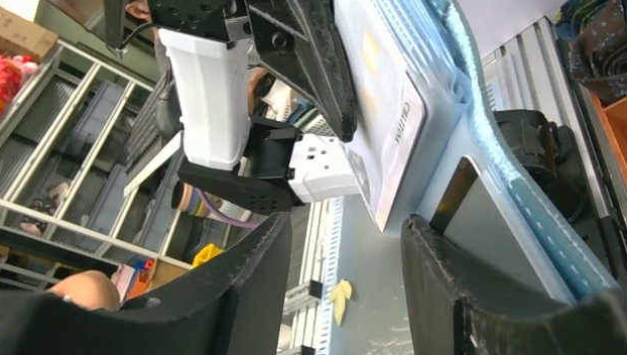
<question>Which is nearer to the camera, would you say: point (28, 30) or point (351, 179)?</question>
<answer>I'd say point (351, 179).</answer>
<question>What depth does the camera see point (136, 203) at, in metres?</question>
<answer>About 3.8 m from the camera.</answer>
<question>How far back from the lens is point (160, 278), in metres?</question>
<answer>The camera is 3.5 m from point (160, 278).</answer>
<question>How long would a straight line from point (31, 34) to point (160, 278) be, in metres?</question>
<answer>Roughly 2.2 m in a straight line.</answer>
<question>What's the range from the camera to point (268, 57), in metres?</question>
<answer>The depth is 0.2 m.</answer>
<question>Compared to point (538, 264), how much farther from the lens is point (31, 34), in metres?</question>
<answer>Point (31, 34) is 3.6 m farther back.</answer>
